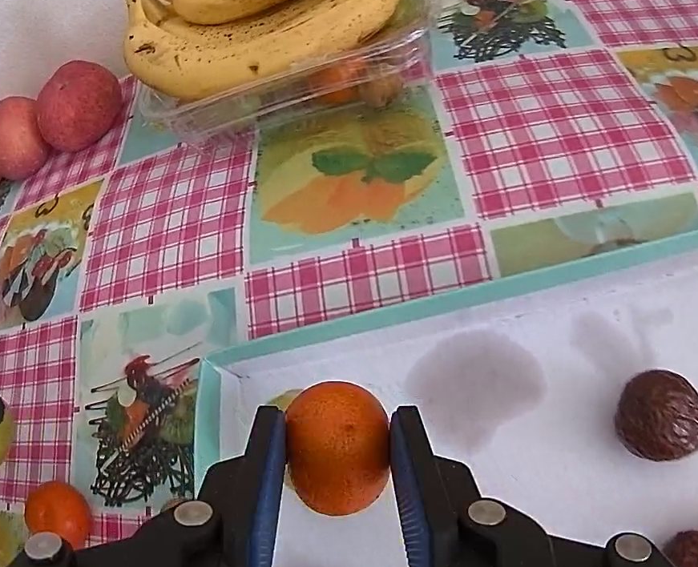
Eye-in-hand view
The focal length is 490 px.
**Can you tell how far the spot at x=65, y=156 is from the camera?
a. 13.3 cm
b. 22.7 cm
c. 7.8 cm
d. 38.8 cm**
d

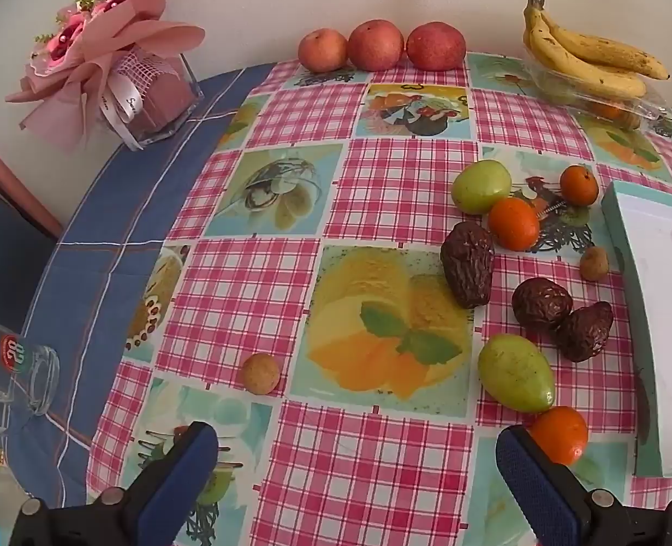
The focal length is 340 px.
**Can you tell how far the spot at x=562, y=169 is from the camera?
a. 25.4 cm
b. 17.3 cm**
a

